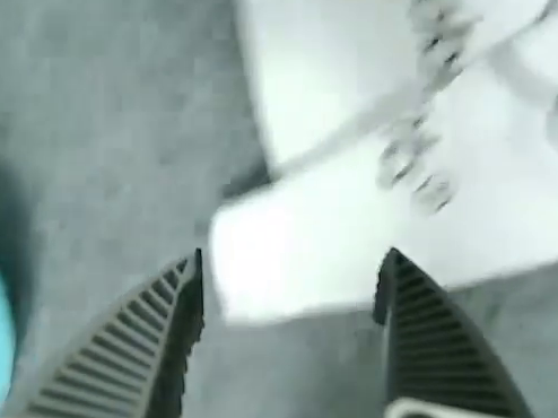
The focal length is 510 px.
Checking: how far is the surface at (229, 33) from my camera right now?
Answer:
18.4 centimeters
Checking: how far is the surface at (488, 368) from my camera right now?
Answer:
9.1 centimeters
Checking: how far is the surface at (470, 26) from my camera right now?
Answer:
18.6 centimeters
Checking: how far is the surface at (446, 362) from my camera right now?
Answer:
9.2 centimeters
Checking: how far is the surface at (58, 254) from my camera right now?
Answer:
21.6 centimeters
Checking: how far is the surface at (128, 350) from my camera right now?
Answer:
9.2 centimeters
